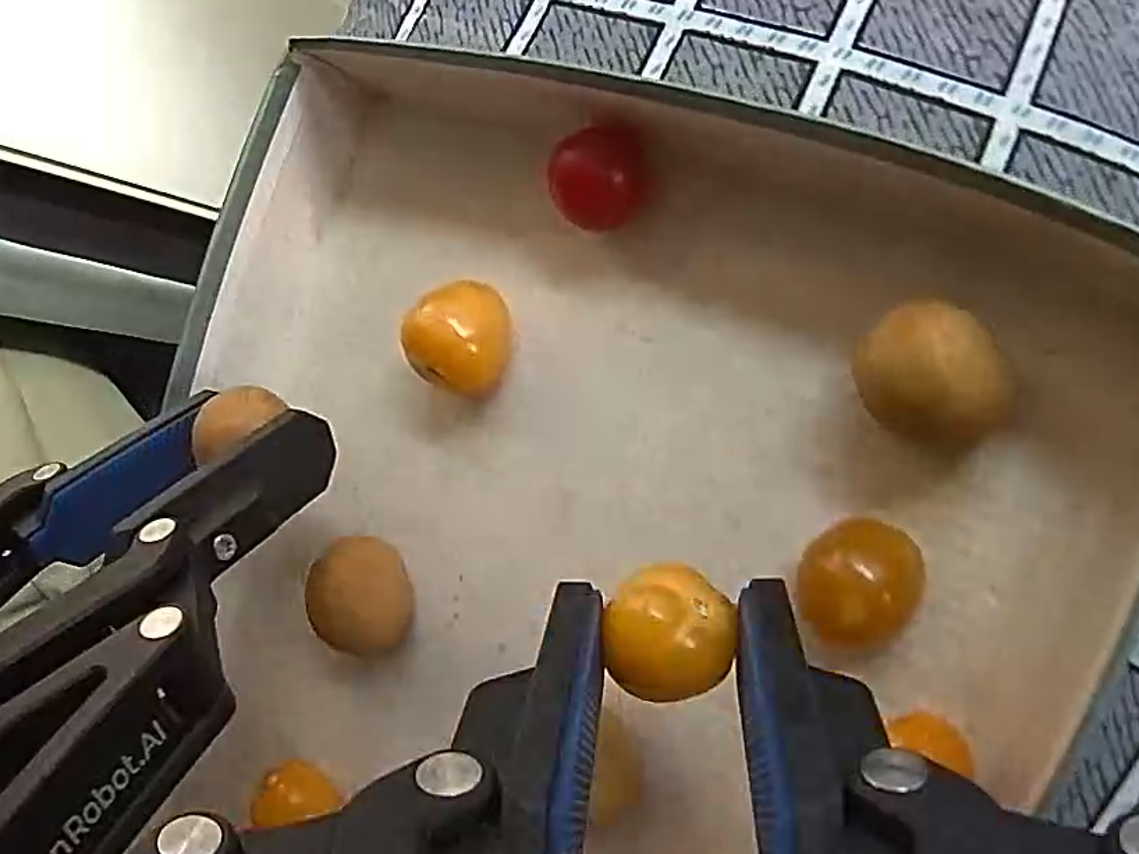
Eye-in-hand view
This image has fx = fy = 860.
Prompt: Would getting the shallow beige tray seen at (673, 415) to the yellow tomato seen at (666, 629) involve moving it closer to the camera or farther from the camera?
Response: closer

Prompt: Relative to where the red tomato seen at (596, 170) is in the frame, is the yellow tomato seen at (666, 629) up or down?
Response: down

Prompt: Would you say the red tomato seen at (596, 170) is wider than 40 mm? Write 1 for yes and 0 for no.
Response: 0

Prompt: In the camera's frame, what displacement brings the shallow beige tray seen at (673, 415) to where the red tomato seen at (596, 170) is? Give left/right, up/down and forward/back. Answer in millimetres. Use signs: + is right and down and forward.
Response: -15, -49, -6

